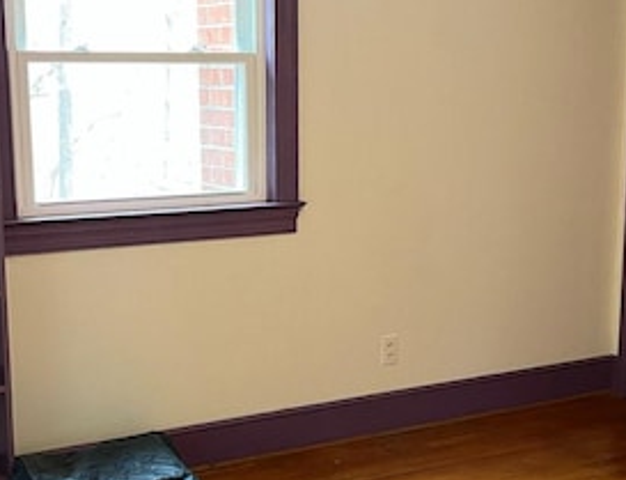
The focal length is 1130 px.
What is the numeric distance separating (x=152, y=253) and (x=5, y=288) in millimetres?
610

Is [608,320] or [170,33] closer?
[170,33]

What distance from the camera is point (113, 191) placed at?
12.8 feet

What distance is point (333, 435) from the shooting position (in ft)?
14.5

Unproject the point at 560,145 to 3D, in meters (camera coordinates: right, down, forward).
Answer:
(1.05, -0.40, 4.83)

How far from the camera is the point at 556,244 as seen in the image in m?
4.89

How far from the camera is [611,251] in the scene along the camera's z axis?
16.5 feet

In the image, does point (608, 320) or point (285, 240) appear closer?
point (285, 240)

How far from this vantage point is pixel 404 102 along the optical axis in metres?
4.41

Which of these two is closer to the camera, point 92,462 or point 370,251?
point 92,462

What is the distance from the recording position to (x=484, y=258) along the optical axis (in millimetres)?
4704

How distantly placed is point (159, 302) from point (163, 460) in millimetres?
592

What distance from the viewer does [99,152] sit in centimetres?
387

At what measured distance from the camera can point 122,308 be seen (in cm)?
391

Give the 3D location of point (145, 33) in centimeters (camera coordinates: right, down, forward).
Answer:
(-57, -70, 389)

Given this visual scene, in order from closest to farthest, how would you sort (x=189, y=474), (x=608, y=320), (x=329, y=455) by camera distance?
1. (x=189, y=474)
2. (x=329, y=455)
3. (x=608, y=320)

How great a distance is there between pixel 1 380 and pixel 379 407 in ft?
5.31

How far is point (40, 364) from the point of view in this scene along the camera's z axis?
12.4 ft

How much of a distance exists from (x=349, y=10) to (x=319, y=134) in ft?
1.53

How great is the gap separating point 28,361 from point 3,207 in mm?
527

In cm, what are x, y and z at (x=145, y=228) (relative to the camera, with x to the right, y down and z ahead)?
(-57, -4, 389)

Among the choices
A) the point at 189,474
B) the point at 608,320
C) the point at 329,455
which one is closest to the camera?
the point at 189,474

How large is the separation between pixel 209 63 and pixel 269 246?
69 centimetres
